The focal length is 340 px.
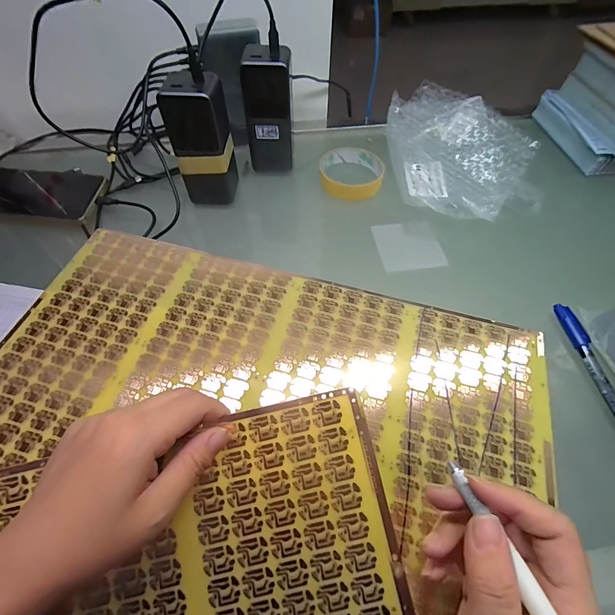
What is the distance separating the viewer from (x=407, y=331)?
0.32 meters

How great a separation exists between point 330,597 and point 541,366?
24.7cm

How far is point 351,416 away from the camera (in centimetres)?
22.3

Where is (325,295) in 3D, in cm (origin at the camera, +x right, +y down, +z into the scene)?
(1.7, -1.2, 34.1)

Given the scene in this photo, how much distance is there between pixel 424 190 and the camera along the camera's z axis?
39.8 centimetres

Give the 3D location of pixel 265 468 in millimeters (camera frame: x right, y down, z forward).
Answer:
(-27, 101, 217)

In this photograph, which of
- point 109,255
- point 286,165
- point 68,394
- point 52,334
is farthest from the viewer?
point 286,165

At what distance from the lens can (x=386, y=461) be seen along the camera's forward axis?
10.30 inches

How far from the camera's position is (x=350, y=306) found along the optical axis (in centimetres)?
33.4

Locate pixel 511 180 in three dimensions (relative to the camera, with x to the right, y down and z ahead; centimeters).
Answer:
(25.4, -15.9, 42.9)

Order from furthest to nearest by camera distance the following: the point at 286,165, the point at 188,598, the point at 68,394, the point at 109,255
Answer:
the point at 286,165 → the point at 109,255 → the point at 68,394 → the point at 188,598

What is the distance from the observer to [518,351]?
308mm

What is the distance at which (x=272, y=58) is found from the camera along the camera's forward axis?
0.37 m

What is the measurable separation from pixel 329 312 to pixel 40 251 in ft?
1.43

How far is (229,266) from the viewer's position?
358 millimetres

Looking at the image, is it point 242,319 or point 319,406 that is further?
point 242,319

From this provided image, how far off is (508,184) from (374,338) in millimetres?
281

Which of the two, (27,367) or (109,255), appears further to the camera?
(109,255)

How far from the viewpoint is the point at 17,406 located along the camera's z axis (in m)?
0.28

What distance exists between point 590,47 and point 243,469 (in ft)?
2.08

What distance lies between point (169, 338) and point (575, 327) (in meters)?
0.38

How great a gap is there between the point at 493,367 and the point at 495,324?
0.05m
